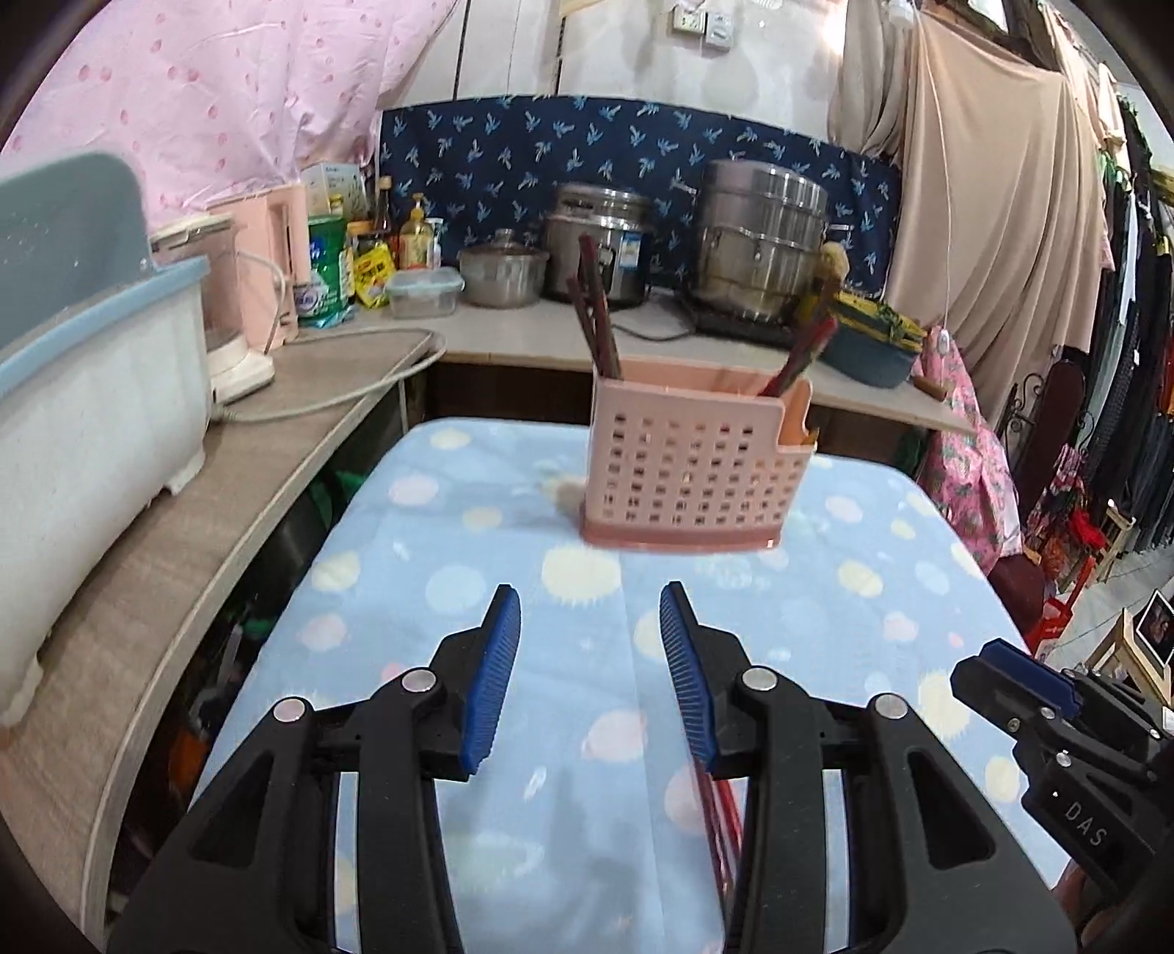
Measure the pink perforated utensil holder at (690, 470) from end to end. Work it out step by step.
True size ≈ 15.7 cm
Edge pixels: (691, 552), (708, 366)
Size in the image = √((708 - 691)² + (552 - 366)²) = 187 px
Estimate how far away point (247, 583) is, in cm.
42.4
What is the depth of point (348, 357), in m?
0.515
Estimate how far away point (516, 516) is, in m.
0.395
